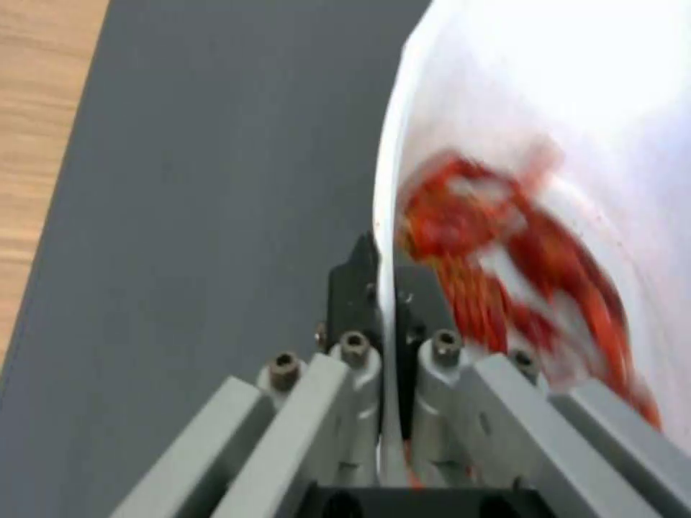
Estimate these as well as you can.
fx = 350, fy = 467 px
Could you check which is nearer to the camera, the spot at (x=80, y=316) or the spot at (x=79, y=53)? spot at (x=80, y=316)
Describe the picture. A grey gripper holds the rim of a white container with blurry, glossy red pieces inside, above a dark grey surface with wood at one side.
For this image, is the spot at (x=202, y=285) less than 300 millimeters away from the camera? yes
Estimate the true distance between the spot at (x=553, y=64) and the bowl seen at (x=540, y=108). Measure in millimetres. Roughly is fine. 19
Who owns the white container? The photo can't tell.
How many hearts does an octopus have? An octopus has three hearts.
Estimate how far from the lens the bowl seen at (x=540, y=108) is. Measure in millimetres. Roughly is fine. 204
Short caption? Gripper at a container's rim
